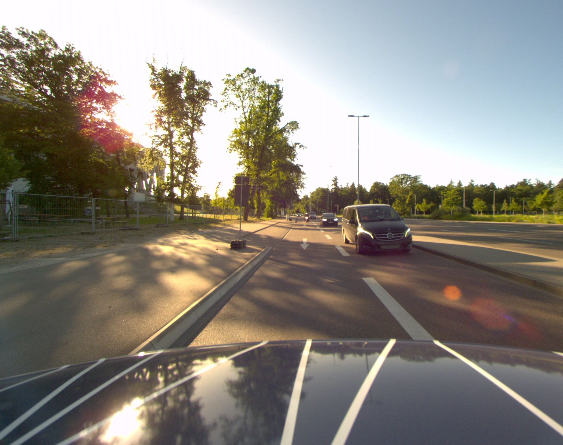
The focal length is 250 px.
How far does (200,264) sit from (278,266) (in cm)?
236

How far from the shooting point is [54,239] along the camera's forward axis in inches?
532

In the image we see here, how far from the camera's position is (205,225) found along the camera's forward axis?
2576 cm

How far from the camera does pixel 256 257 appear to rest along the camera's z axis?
9.06 m

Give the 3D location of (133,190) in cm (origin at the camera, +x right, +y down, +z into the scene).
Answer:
(-1957, -437, 3592)

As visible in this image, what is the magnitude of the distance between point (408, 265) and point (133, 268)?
7885 mm

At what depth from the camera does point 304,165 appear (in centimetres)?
4757

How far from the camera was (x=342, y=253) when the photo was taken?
9758 mm

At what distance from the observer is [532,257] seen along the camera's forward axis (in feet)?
23.5

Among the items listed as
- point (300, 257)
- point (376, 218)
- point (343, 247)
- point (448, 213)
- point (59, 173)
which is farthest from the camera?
point (448, 213)

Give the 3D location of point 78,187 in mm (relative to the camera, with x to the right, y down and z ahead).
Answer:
(-21523, -3791, 29379)

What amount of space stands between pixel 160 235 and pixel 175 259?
325 inches

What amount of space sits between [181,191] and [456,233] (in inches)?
1283

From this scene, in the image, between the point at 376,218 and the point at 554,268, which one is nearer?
the point at 554,268

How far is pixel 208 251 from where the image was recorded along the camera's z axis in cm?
1027

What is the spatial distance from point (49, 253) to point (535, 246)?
743 inches

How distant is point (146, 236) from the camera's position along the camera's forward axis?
15.0 m

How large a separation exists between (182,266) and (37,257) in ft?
16.2

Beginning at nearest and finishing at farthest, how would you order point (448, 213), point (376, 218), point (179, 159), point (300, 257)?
point (300, 257) < point (376, 218) < point (179, 159) < point (448, 213)

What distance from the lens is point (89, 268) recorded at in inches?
295

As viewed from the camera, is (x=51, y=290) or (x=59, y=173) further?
(x=59, y=173)

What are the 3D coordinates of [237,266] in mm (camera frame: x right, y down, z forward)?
(-1226, 1283, 7565)
